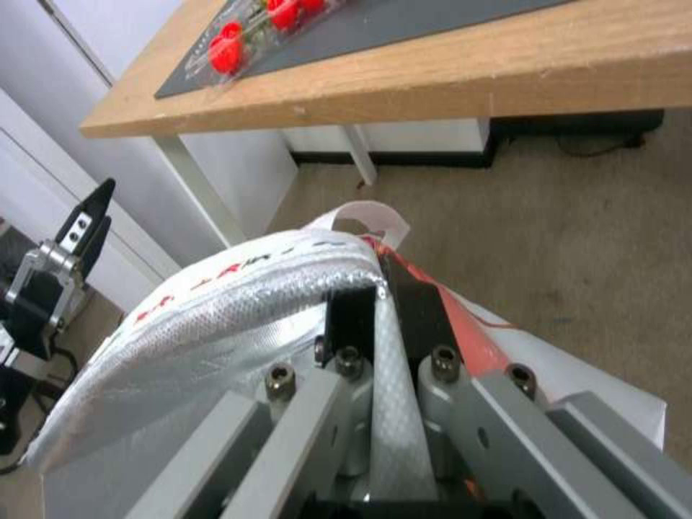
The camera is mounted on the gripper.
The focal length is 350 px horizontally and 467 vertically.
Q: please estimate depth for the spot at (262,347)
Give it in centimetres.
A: 13.6 cm
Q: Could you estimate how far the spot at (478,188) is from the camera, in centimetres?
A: 111.1 cm
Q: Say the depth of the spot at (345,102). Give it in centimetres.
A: 24.6 cm
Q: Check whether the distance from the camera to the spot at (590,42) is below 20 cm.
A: yep
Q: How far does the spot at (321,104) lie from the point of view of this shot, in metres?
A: 0.263 m
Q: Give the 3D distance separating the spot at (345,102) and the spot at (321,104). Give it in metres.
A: 0.025 m
